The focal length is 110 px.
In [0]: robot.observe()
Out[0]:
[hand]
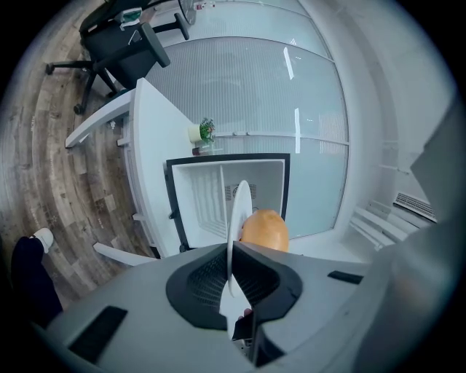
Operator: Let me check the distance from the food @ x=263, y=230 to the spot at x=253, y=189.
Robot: About 478 mm apart.
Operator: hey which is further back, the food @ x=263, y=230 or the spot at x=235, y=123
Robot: Probably the spot at x=235, y=123.
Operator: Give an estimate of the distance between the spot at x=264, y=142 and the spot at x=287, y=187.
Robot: My estimate is 543 mm.
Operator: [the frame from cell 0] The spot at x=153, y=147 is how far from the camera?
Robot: Somewhere near 298 mm.
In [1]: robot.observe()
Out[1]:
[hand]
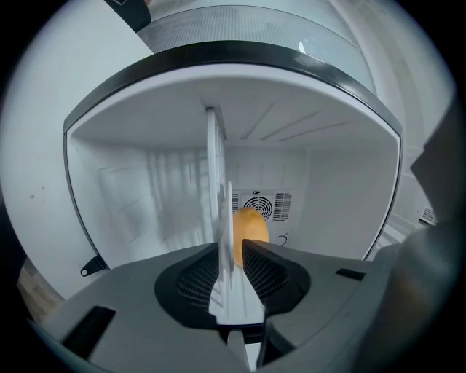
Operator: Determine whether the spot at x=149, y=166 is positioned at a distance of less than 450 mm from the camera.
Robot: Yes
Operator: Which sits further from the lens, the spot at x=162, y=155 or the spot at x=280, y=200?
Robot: The spot at x=280, y=200, I'd say.
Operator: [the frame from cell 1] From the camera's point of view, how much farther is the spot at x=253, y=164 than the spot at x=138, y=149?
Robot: Just about 95 mm.
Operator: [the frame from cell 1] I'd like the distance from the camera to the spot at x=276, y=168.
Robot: Depth: 253 mm.
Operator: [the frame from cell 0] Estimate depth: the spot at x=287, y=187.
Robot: Close to 389 mm.
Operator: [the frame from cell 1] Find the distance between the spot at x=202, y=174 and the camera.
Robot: Depth: 252 mm.
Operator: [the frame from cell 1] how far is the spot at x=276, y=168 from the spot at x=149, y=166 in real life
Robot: Roughly 283 mm in a straight line.
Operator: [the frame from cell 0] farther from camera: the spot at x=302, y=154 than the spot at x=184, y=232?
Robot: Yes
